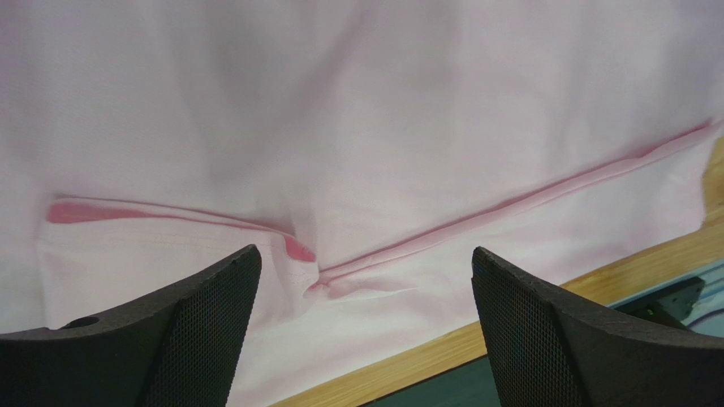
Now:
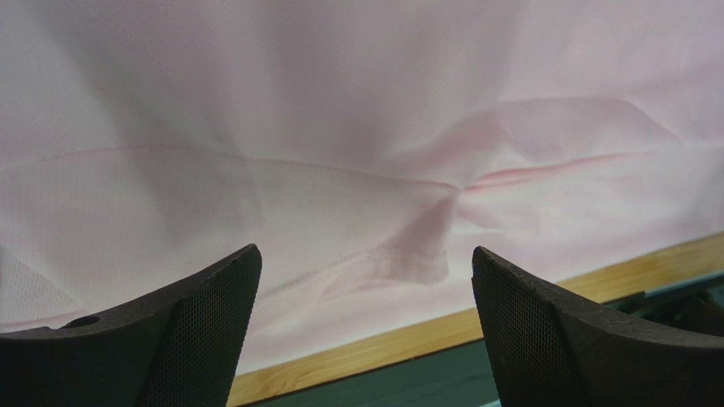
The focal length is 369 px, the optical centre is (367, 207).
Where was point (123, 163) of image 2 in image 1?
hidden
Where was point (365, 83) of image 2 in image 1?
[258, 234]
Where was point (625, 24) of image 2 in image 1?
[443, 150]
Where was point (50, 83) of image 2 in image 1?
[69, 280]
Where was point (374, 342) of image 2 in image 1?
[333, 392]
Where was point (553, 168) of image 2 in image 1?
[433, 246]
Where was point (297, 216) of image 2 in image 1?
hidden
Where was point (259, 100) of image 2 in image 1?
[191, 259]
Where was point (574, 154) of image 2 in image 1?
[446, 234]
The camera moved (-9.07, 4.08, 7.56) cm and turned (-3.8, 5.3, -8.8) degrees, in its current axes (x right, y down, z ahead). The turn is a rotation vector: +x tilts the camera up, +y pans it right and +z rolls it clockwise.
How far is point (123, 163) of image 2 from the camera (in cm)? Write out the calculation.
In image 1: hidden, so can't triangulate
Depth ≈ 13.9 cm
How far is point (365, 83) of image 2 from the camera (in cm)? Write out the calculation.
In image 1: (258, 234)
Lens distortion: small
Corrected for the turn = (258, 234) rotated by (3.8, -5.3, 8.8) degrees = (219, 190)
Disparity in x = 219 − 365 = -146 px
Pixels from centre = 219 − 367 = -148 px
Depth = (focal length × move right − pixels from centre × move ahead) ÷ disparity = (369 × (-9.07) − (-148) × 7.56) ÷ (-146) = (-3346.83 − (-1118.88)) ÷ (-146) = -2227.95 ÷ (-146) = 15.3 cm
